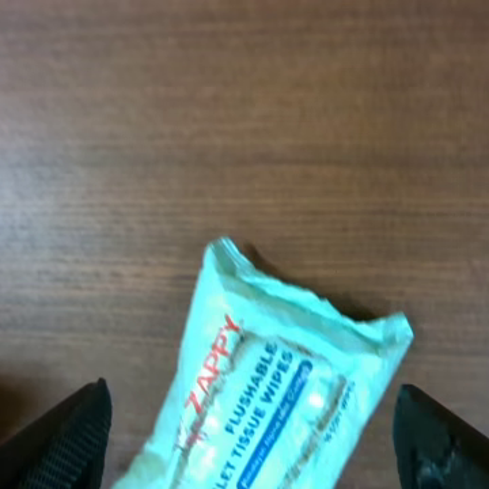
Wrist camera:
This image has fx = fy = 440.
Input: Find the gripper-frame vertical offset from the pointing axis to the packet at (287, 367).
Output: down by 2.5 centimetres
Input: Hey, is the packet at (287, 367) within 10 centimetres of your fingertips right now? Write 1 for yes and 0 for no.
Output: 1
